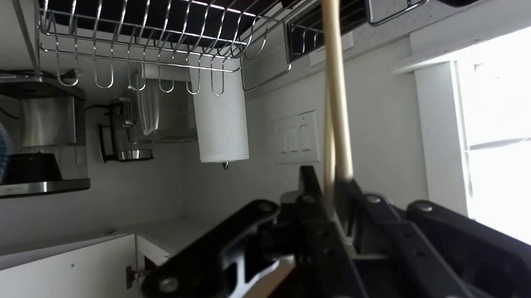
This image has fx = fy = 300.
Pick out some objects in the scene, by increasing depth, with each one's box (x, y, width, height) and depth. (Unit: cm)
- metal wire dish rack: [13, 0, 415, 91]; 50.3 cm
- white paper towel roll: [190, 59, 59, 104]; 67.9 cm
- white light switch panel: [273, 111, 47, 52]; 78.9 cm
- white cabinet door: [0, 235, 139, 63]; 85.3 cm
- coffee maker: [0, 74, 90, 124]; 89.0 cm

